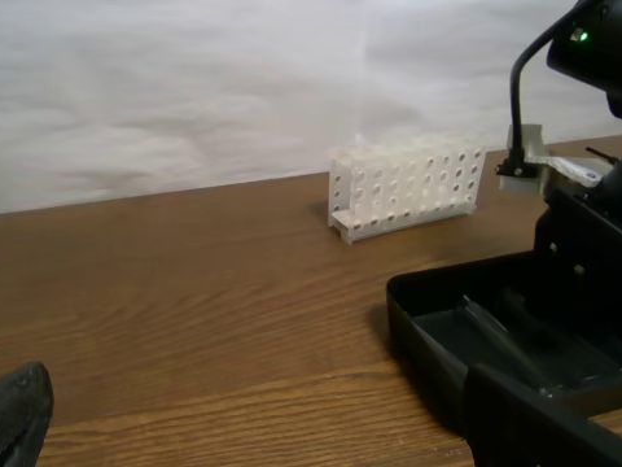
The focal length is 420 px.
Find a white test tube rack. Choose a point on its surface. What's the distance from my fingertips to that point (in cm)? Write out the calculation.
Where the fingertips would meet: pixel (253, 390), depth ≈ 9.6 cm
White test tube rack: pixel (407, 188), depth ≈ 48.0 cm
Ahead = object depth − fingertip depth = 48.0 − 9.6 = 38.4 cm
Right of the fingertips ≈ 17.7 cm
Down from the fingertips ≈ -8.8 cm
Total distance = √(ahead² + right² + down²) = √(38.4² + 17.7² + (-8.8)²) = 43.2 cm
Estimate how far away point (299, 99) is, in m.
0.60
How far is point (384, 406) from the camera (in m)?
0.29
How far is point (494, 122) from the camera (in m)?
0.67
